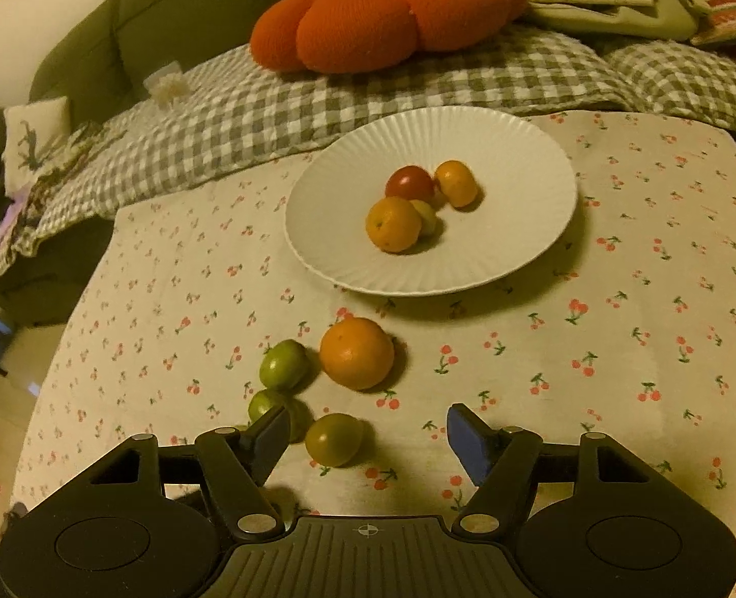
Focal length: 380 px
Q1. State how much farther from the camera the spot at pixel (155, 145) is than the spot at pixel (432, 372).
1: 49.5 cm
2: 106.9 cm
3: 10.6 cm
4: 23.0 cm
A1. 4

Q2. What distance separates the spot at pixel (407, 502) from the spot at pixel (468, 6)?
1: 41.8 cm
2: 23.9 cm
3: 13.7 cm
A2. 1

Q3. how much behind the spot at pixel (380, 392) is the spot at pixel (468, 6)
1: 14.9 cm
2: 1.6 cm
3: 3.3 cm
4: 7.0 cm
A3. 4

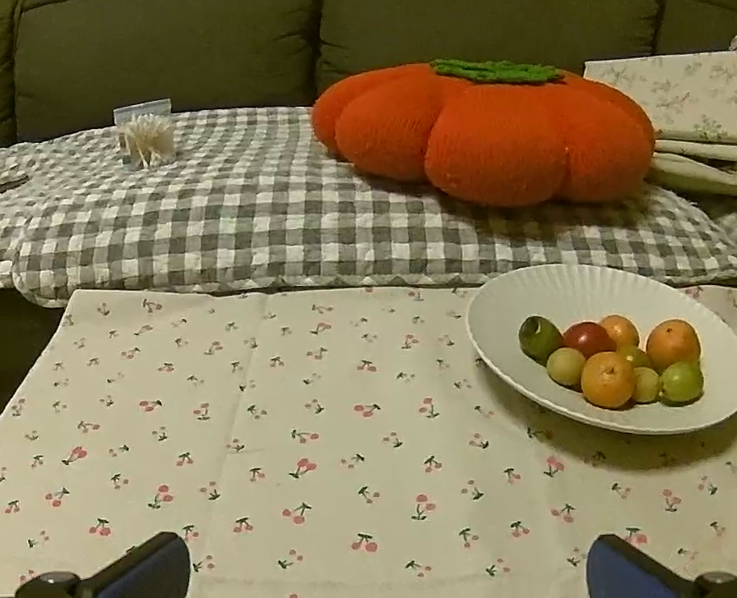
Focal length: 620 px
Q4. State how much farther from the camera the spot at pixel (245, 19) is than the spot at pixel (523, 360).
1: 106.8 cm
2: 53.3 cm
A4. 2

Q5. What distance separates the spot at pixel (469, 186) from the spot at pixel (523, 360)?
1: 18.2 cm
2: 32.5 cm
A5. 1

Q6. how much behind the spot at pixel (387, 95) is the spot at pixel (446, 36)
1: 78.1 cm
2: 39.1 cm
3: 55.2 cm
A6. 2

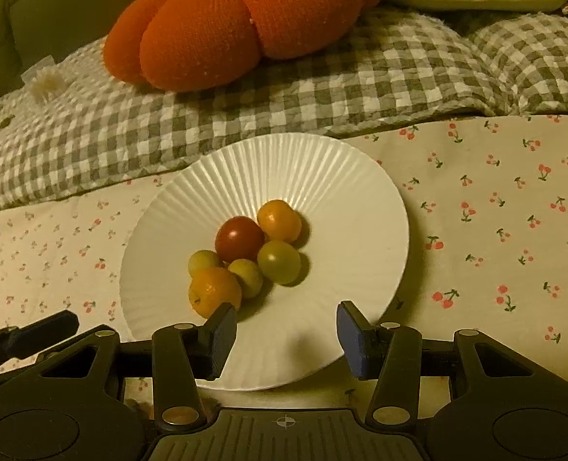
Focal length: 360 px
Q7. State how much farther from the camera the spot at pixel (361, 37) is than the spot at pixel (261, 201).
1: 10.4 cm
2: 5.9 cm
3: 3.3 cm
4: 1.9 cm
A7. 2

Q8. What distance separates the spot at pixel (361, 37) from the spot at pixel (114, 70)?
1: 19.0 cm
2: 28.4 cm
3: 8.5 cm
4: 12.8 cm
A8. 2

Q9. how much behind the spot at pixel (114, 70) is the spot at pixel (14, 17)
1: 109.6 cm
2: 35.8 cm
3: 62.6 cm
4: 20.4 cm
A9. 2

